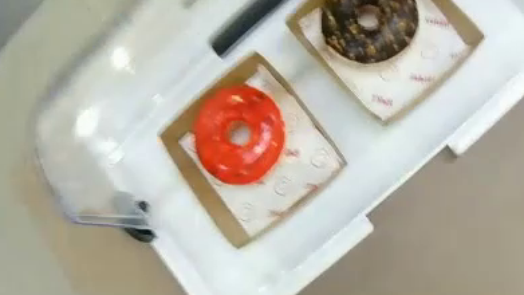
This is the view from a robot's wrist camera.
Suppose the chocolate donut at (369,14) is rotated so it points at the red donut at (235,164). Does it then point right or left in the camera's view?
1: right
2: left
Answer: 2
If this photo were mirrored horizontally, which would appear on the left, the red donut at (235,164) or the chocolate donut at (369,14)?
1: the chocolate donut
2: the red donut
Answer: 1
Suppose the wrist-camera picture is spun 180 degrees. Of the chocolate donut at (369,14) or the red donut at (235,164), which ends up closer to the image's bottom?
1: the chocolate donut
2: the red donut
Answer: 1
